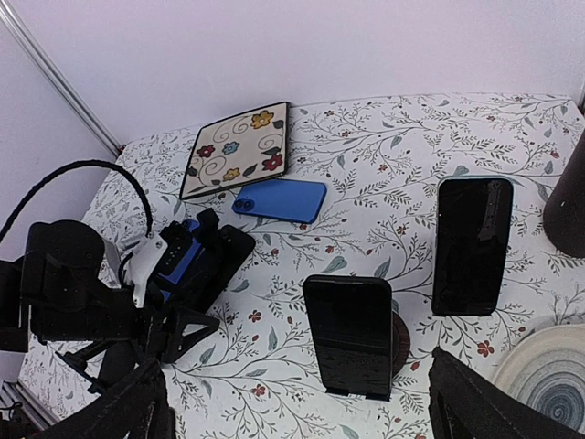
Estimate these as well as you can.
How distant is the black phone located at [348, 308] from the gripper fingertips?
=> My estimate: 14.8 centimetres.
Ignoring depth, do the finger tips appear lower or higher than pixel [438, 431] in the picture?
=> In the picture, the finger tips appear higher than pixel [438, 431].
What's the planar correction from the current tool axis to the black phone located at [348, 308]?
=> Go 4.2 centimetres right and 7.6 centimetres down.
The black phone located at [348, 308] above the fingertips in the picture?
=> Yes.
